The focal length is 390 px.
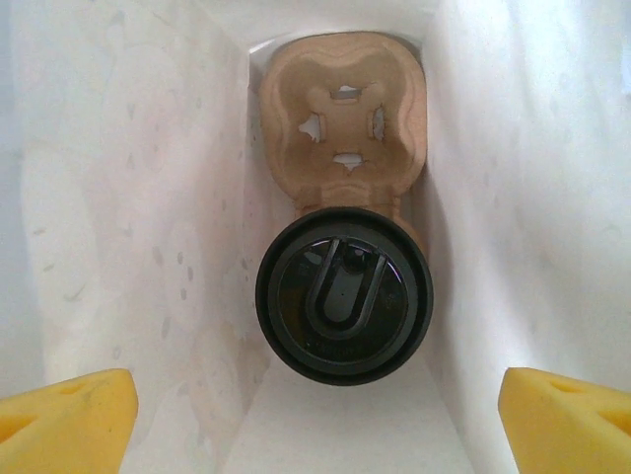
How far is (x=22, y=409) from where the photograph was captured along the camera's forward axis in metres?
0.07

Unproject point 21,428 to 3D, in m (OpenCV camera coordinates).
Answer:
(-0.054, 0.034, 0.070)

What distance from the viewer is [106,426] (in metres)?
0.08

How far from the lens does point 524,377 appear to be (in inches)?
3.31

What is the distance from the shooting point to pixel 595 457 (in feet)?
0.21

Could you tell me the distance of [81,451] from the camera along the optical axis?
0.07 m

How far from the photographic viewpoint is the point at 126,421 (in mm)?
91

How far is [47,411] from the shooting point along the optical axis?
0.230 ft

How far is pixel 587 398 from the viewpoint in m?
0.07

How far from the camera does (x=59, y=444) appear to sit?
0.07m
